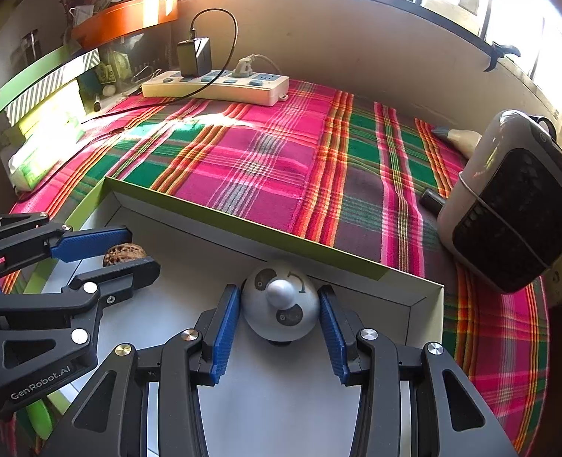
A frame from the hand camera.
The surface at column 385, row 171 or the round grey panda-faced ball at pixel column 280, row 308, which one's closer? the round grey panda-faced ball at pixel column 280, row 308
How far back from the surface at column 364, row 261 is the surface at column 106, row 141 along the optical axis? The gap is 11 cm.
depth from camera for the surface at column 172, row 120 Approximately 25 cm.
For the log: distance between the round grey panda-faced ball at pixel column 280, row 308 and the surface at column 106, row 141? I'd say 30 cm.
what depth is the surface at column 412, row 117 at Estimated at 32 cm.
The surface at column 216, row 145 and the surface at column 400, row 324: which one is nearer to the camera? Should be the surface at column 400, row 324.
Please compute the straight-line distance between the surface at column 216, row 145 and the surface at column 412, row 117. roughly 33 cm
